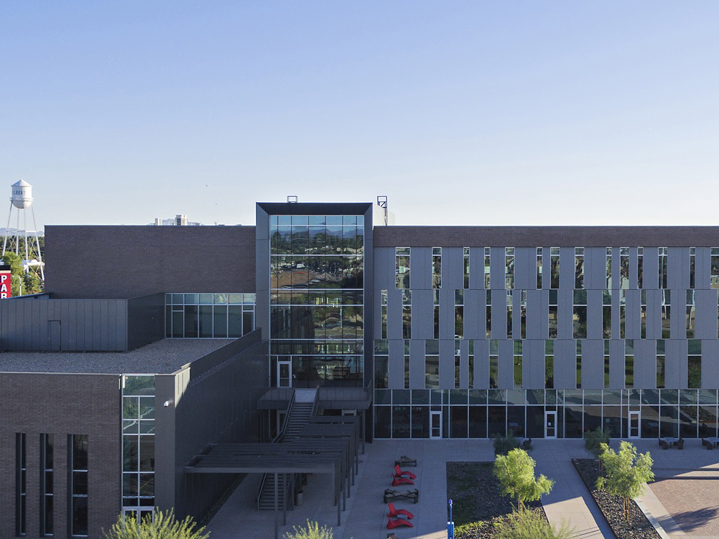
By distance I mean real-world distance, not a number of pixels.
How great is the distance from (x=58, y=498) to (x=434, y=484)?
1756 cm

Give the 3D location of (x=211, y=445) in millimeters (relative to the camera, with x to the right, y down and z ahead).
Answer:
(-6555, 7791, 31912)

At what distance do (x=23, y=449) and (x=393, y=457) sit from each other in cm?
2058

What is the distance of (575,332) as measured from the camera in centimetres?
4540

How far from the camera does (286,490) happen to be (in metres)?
29.7

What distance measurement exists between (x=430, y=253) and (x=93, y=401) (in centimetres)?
2397

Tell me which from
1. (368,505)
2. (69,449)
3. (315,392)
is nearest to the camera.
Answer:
(69,449)

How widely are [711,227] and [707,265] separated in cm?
230

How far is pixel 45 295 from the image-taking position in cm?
4433

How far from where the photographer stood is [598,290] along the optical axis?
45.4 meters

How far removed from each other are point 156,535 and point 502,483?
573 inches

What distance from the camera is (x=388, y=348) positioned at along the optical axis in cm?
4558

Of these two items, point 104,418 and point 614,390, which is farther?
point 614,390

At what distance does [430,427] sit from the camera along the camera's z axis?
149ft

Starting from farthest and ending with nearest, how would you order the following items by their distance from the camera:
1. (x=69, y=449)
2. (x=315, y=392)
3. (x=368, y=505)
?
(x=315, y=392)
(x=368, y=505)
(x=69, y=449)

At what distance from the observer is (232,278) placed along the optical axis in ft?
149

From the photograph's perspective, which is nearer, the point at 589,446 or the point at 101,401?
the point at 101,401

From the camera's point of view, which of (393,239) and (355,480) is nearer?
(355,480)

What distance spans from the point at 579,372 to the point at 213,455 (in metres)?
24.7

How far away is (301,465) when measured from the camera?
2937cm

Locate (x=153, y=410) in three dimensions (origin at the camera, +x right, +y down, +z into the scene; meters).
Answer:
(-7.91, 5.40, 27.63)

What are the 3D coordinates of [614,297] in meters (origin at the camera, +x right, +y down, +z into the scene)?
(15.48, 1.70, 45.40)

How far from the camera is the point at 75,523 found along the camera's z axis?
27.2 metres
